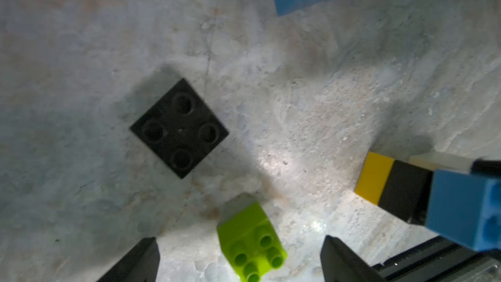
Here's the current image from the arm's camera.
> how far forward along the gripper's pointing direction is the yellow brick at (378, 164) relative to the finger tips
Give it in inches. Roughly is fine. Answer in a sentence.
Along the tool axis, the yellow brick at (378, 164) sits beyond the tool tip by 2 in.
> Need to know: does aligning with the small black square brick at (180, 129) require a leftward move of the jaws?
Yep.
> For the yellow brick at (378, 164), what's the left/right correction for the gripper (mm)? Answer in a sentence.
Seen from the wrist camera, the yellow brick at (378, 164) is offset from the fingertips by 97 mm right.
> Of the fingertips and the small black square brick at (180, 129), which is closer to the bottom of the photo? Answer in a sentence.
The fingertips are nearer the bottom of the photo than the small black square brick at (180, 129).
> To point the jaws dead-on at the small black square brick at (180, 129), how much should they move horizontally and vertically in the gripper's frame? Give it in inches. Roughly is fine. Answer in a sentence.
To center the small black square brick at (180, 129) on the tool axis, the gripper moves 1 in left and 2 in up.
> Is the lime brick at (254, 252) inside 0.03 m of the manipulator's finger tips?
Yep.
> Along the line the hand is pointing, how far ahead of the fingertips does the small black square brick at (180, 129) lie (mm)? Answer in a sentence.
The fingertips would come level with the small black square brick at (180, 129) after a forward move of 14 mm.
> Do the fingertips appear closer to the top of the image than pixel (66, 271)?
Yep.
